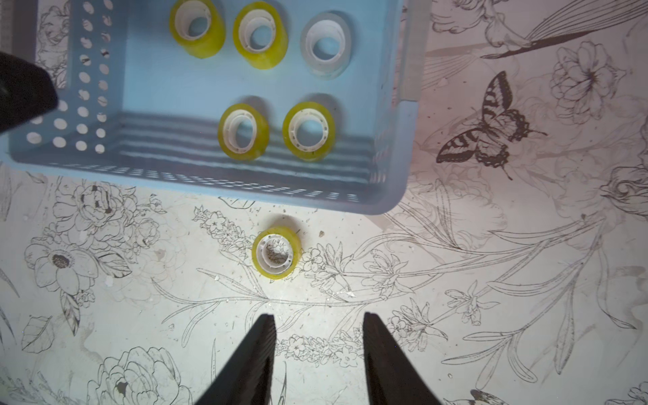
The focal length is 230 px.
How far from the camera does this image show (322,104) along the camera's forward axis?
8.72 inches

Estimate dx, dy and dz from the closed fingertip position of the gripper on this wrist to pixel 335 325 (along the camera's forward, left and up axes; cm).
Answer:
(13.3, -1.7, -6.7)

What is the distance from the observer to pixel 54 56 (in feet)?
0.84

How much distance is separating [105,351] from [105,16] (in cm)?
33.4

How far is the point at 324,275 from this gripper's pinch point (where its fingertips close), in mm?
134

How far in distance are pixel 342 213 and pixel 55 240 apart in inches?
13.14

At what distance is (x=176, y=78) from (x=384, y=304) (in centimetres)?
30.3

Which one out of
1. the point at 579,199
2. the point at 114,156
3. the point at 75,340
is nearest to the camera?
the point at 579,199

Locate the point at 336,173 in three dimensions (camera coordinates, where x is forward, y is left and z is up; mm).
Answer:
(221, -17, 24)

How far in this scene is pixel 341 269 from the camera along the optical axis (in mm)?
226

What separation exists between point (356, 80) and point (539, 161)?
0.18 meters

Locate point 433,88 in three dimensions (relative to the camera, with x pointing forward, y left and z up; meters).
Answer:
(0.211, -0.106, 0.095)

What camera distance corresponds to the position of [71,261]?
26.3cm

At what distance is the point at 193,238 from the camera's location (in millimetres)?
244

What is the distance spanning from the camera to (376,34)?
0.697 ft

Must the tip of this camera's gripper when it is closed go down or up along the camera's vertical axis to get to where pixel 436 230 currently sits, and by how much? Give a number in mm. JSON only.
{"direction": "up", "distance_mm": 24}

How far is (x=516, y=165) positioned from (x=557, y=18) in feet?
0.40

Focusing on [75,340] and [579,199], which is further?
[75,340]

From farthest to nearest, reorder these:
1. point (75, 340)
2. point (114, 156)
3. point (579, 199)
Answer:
point (75, 340) → point (114, 156) → point (579, 199)

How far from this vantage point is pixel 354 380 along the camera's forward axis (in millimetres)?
227

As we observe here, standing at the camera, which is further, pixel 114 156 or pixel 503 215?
pixel 114 156

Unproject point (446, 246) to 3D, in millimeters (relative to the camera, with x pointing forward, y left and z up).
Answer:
(213, -120, -41)

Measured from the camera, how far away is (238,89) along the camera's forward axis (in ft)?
0.76

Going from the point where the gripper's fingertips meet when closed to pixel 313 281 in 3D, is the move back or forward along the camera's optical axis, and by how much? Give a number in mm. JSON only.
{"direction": "forward", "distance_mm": 134}

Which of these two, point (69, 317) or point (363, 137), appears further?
point (69, 317)

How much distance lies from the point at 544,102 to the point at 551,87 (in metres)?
0.01

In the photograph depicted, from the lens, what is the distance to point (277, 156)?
228mm
